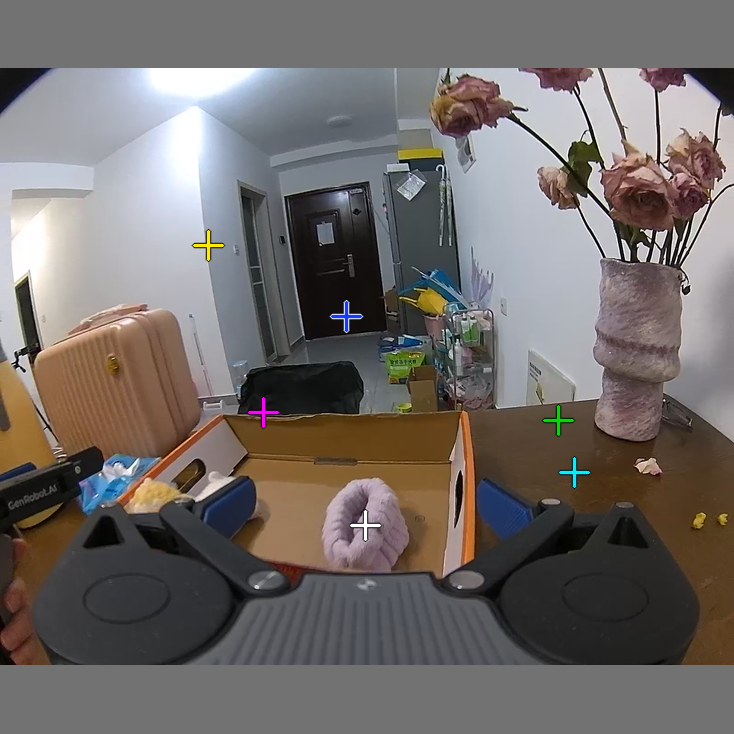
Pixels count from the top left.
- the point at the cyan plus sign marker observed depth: 33.6 centimeters
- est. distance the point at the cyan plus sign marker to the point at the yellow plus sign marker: 277.7 centimeters
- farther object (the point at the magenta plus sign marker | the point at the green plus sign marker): the point at the magenta plus sign marker
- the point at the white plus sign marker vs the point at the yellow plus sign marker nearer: the point at the white plus sign marker
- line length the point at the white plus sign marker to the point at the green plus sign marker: 35.4 centimeters
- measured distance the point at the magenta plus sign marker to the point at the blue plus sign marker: 354.9 centimeters
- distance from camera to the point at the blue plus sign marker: 460.7 centimeters
